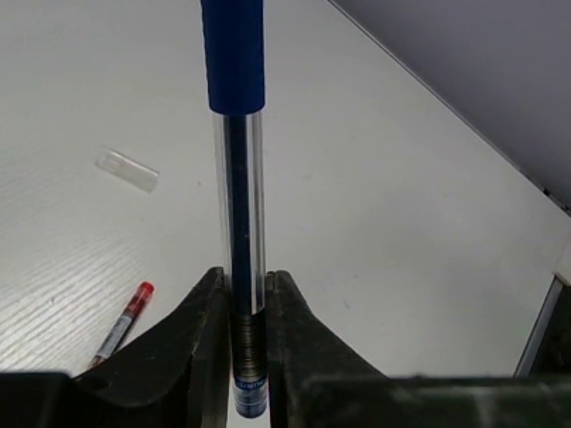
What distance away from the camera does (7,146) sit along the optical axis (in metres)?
0.367

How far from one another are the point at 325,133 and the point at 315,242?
0.459ft

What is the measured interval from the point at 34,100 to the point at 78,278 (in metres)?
0.151

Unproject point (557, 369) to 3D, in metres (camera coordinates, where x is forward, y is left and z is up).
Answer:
(0.469, -0.230, -0.132)

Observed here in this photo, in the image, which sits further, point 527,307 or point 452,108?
point 452,108

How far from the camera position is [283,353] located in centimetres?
8.7

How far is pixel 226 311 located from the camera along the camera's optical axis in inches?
5.00

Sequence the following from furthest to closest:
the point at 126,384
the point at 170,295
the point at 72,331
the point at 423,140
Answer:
the point at 423,140, the point at 170,295, the point at 72,331, the point at 126,384

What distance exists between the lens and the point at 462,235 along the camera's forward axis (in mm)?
543

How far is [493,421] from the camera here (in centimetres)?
3.3

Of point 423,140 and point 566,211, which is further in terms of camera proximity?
point 566,211

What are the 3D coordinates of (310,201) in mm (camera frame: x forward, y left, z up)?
(473, -21, 11)

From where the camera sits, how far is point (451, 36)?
0.709m

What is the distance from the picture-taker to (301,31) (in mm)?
641

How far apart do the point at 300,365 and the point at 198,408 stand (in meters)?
0.017

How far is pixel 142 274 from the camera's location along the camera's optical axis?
35.5cm

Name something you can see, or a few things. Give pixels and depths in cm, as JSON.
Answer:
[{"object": "blue pen", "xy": [233, 28], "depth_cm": 8.9}]

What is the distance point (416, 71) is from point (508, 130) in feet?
0.474
